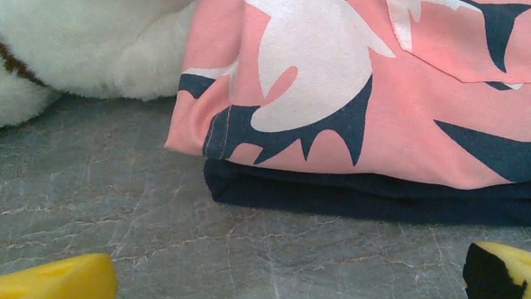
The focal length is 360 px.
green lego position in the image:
Not found.
